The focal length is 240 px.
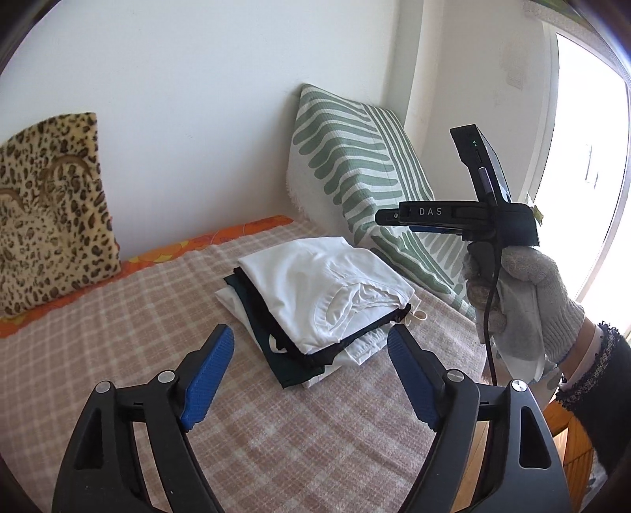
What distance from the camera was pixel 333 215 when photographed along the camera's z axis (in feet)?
2.26

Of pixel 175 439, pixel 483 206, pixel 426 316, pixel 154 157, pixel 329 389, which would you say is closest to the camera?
pixel 175 439

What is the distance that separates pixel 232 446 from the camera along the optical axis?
19.0 centimetres

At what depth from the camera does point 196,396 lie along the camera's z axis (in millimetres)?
68

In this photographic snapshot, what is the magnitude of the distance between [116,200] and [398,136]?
1046mm

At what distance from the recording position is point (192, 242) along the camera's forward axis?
51.9 centimetres

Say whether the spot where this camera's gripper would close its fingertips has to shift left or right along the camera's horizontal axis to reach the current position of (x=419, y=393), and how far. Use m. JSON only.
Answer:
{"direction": "right", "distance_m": 0.040}

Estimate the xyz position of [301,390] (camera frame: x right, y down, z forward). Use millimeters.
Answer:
(-12, 156, 266)

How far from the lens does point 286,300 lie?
0.31 metres

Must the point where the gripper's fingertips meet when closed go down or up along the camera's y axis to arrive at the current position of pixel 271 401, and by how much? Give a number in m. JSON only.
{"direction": "down", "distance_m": 0.128}

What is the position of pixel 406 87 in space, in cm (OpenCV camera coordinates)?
(45.8, -83.5, 87.6)

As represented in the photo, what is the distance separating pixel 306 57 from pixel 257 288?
0.77m

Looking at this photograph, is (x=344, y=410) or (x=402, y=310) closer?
(x=344, y=410)

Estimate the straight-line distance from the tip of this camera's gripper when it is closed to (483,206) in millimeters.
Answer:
164

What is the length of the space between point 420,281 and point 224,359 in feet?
1.66

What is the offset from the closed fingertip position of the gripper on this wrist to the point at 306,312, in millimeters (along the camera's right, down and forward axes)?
(-6, 28, 164)

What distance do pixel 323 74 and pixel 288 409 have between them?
0.94 m

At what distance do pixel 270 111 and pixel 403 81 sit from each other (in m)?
0.74

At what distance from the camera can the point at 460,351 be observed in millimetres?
342

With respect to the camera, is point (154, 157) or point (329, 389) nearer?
point (329, 389)

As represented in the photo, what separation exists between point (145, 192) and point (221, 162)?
0.750ft

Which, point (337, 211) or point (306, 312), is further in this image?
point (337, 211)

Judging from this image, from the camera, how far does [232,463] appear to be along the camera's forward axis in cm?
17.4

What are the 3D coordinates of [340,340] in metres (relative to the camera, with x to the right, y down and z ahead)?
(0.034, 0.092, 0.273)

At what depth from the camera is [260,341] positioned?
0.29 m

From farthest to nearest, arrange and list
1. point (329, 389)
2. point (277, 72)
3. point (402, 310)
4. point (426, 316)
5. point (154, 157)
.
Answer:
point (277, 72) → point (154, 157) → point (426, 316) → point (402, 310) → point (329, 389)

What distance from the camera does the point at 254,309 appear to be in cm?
32.1
